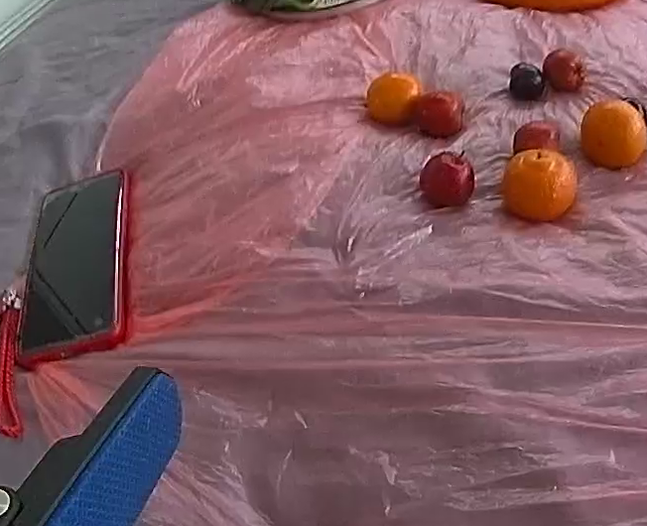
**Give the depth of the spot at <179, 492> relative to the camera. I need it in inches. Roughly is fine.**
10

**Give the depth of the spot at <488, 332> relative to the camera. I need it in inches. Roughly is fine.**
11

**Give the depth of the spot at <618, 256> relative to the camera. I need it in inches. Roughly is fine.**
12

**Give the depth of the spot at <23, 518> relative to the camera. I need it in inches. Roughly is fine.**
3

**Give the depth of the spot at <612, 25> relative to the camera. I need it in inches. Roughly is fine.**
18

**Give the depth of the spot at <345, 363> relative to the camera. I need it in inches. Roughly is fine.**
11

